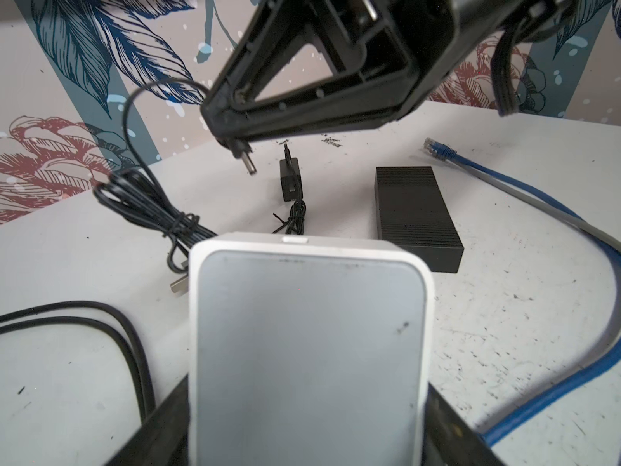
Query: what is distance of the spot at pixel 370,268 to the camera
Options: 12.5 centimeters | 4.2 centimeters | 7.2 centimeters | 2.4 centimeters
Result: 7.2 centimeters
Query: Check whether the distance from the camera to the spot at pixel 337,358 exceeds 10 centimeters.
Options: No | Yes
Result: No
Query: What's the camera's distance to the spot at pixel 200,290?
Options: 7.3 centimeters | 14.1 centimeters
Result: 7.3 centimeters
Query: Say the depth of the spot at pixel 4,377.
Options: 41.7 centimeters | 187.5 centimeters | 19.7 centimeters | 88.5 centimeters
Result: 19.7 centimeters
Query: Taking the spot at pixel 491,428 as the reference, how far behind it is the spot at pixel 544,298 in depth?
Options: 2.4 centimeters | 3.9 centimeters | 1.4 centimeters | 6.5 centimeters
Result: 6.5 centimeters
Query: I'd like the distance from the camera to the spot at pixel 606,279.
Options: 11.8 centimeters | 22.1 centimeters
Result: 22.1 centimeters
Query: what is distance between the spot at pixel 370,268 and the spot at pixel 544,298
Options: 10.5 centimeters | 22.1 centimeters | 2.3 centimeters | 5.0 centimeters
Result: 22.1 centimeters
